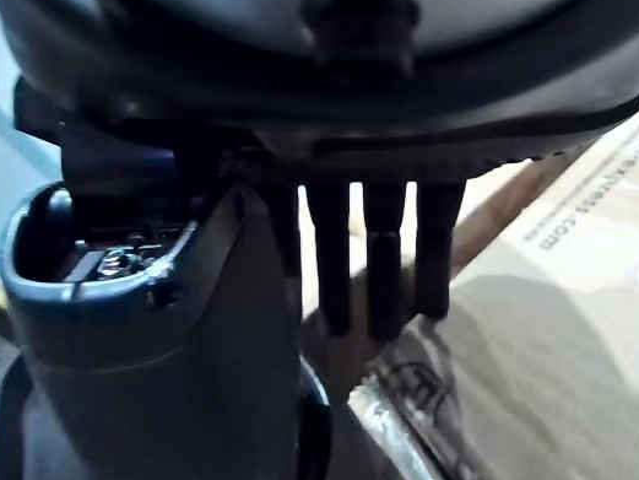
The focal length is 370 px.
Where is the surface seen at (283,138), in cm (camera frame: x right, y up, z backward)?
(-0.6, 1.7, -6.1)

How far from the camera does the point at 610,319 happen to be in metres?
0.102

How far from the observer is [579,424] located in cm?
8.7

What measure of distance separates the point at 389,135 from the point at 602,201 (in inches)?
4.34

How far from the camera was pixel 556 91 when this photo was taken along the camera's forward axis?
0.182 ft

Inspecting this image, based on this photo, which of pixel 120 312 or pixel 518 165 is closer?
pixel 120 312

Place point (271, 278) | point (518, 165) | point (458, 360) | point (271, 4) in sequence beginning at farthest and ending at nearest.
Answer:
point (518, 165) → point (458, 360) → point (271, 278) → point (271, 4)

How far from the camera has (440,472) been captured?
8.9 cm

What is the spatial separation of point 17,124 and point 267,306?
5.8cm

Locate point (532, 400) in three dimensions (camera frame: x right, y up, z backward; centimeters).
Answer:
(5.4, -4.1, -9.2)

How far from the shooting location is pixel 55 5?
50mm

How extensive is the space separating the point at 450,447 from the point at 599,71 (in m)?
0.085

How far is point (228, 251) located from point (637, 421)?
105 millimetres

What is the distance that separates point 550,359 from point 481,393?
21mm

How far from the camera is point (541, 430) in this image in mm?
87

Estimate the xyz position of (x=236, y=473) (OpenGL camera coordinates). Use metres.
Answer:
(-0.014, -0.039, -0.063)

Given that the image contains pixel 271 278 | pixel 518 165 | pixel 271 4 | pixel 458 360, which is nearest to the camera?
pixel 271 4

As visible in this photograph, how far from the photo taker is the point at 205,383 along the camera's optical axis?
56mm

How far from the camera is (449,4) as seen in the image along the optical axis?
4.7 centimetres

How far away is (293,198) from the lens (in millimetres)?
87

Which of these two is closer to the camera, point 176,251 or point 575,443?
point 176,251

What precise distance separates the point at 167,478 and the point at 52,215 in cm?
4.9

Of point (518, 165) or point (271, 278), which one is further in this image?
point (518, 165)
